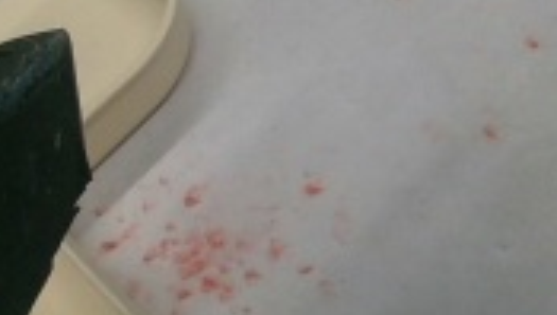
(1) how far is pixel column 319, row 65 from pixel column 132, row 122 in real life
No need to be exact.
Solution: 5 cm.
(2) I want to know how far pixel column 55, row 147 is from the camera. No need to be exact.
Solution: 10 cm.
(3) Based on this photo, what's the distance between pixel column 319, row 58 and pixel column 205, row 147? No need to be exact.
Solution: 4 cm.
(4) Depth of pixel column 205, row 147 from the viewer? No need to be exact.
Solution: 19 cm.
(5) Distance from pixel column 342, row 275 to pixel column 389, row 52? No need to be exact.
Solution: 6 cm.
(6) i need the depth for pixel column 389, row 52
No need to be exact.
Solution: 19 cm.
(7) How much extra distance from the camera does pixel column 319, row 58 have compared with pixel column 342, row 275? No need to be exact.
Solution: 3 cm.
